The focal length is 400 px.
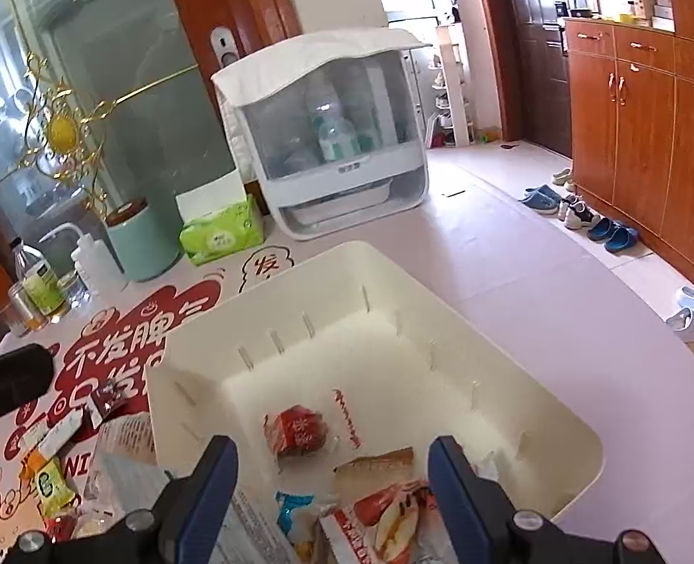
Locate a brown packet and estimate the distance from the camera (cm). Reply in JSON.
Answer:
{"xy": [376, 464], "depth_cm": 26.7}

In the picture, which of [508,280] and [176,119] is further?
[176,119]

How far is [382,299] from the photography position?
397mm

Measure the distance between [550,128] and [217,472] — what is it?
3166 millimetres

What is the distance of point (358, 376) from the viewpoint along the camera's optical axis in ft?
1.166

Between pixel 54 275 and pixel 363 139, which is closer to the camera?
pixel 363 139

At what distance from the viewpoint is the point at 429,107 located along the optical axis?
2.921 m

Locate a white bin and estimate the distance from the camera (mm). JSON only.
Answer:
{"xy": [556, 412], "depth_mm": 197}

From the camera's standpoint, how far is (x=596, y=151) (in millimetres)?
1635

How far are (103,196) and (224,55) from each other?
1.159ft

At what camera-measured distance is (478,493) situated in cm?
8.2

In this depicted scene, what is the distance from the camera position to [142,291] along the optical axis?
24.24 inches

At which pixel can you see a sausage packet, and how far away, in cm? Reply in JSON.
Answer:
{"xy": [383, 541], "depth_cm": 18.4}

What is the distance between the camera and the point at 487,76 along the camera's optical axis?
8.842 ft

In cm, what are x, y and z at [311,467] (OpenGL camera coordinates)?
(-2.8, -14.5, -28.4)

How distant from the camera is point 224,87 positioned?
0.448 m

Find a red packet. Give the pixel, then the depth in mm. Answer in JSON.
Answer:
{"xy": [296, 428], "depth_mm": 289}

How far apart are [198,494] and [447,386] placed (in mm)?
272

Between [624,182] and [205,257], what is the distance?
186.6 cm

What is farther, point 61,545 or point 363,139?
point 363,139

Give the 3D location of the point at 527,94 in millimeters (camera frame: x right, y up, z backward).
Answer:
(1418, 1540, -2637)
